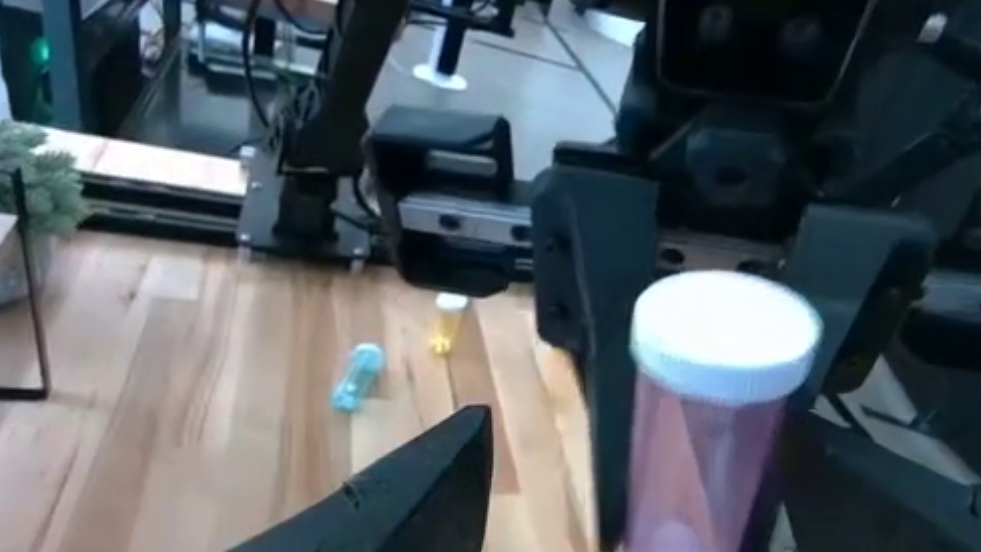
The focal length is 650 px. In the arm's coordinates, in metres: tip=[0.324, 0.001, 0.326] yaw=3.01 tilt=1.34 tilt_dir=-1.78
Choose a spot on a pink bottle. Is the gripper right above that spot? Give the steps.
Pink bottle: at (725, 342)
Going straight down, the gripper lands at: (647, 439)
Offset right in the picture ≈ 0.004 m
Offset up in the picture ≈ 0.001 m
Picture right, in the arm's axes = (cos(yaw), sin(yaw)) = (cos(3.01), sin(3.01)) = (-0.991, 0.131)
Picture up, in the arm's axes = (-sin(yaw), cos(yaw)) = (-0.131, -0.991)
Move = offset right × picture right + offset up × picture up = 0.004 × (-0.991, 0.131) + 0.001 × (-0.131, -0.991) = (-0.004, 0.000) m
New position = tip + move = (0.324, 0.001) + (-0.004, 0.000) = (0.320, 0.001) m
Distance to move = √((-0.004)² + 0.000²) = 0.004 m
Lined up (within 0.02 m)? 0.004 < 0.02, so yes
